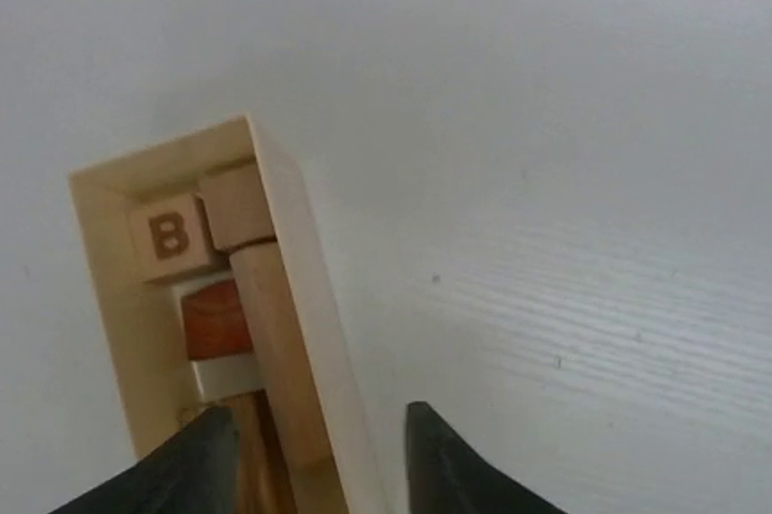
How wide does the hand have to open to take the tan wood block at x=258, y=267? Reply in plain English.
Roughly 2.0 cm.
At what distance from the camera does the tan wood block at x=258, y=267 appear? Reply in plain English.
About 28.6 cm from the camera.
Check whether the width of the lettered block at x=174, y=249 is under 5 cm. (Y/N)
Y
Whats the length of the tan wood block at x=258, y=267
Reply in plain English.
Approximately 9.0 cm.
